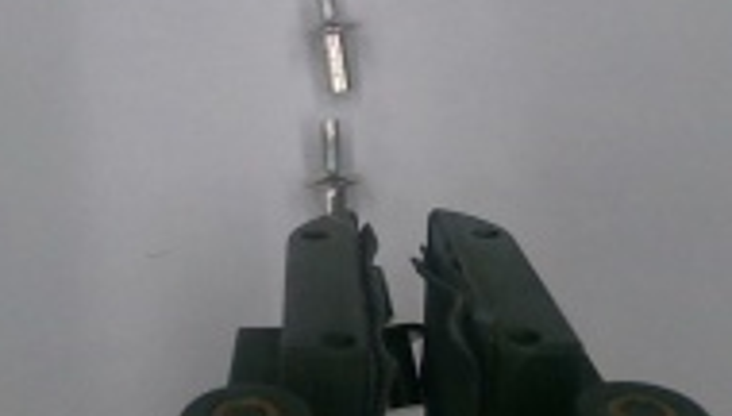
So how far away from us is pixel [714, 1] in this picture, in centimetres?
13.8 centimetres or so.
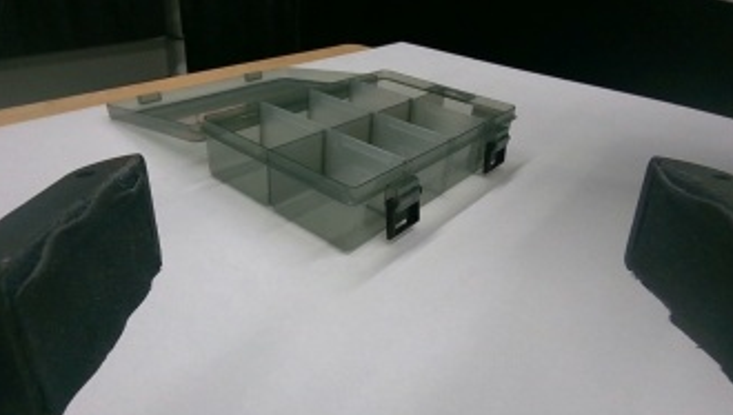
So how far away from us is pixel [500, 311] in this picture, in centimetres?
23.1 centimetres or so.
